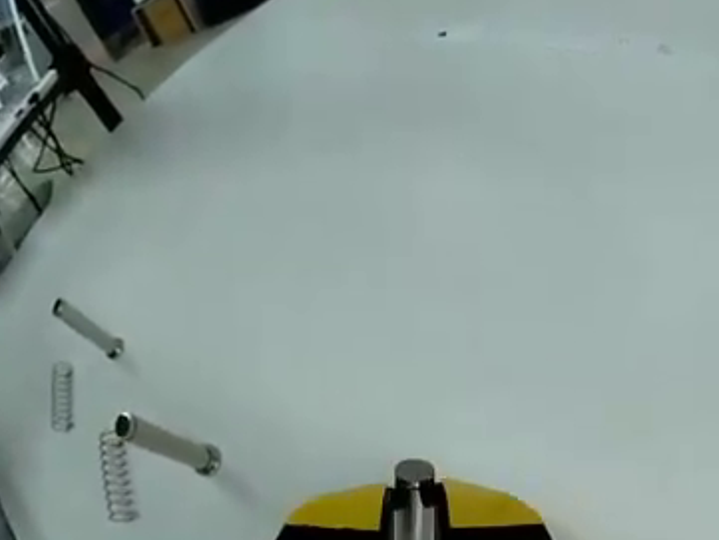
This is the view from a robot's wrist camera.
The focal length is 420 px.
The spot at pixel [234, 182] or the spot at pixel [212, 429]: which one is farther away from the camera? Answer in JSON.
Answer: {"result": "spot at pixel [234, 182]"}
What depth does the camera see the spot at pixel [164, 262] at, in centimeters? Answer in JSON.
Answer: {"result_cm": 30}
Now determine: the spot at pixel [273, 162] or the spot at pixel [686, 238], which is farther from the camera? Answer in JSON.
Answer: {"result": "spot at pixel [273, 162]"}
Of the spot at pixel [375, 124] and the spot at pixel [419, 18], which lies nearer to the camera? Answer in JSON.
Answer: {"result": "spot at pixel [375, 124]"}
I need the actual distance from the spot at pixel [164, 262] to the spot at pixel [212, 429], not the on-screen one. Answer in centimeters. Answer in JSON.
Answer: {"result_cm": 15}
